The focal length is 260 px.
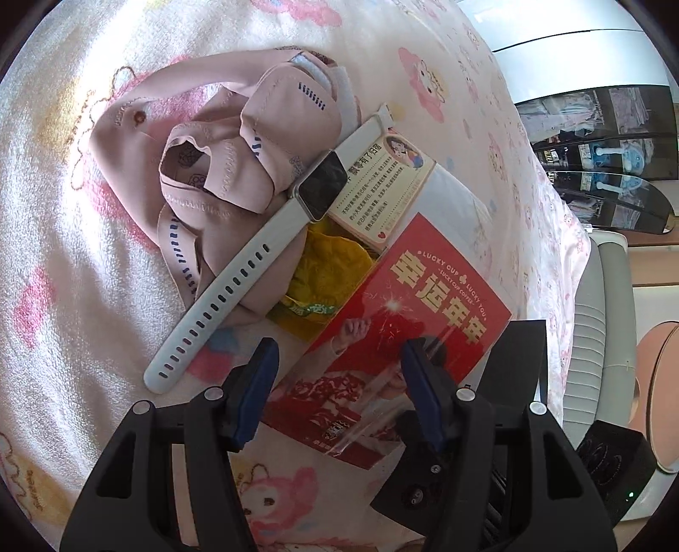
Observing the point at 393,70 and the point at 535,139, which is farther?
the point at 535,139

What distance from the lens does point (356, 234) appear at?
0.477 ft

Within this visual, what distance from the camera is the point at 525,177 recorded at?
585 millimetres

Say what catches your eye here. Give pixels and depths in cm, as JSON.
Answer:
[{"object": "pink cloth mask", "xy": [238, 157], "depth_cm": 8.9}, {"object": "red card", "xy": [408, 314], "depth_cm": 12.4}]

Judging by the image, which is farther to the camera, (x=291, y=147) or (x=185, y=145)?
(x=291, y=147)

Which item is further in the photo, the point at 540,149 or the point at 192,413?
the point at 540,149

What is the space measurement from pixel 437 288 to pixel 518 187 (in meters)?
0.571

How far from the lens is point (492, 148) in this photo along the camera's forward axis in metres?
0.341

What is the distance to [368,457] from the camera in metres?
0.134

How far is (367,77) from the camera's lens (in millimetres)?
157

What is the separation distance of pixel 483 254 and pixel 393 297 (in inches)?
8.74

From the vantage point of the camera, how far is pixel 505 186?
371 millimetres

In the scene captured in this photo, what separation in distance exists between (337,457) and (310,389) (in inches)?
2.16

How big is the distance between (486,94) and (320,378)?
2.006 ft

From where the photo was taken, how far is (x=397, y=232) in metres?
0.152

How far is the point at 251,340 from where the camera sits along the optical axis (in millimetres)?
118

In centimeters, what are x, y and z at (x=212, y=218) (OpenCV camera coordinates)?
(-5.0, -2.3, 9.3)

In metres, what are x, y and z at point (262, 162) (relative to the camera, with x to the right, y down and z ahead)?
(-0.031, -0.047, 0.097)
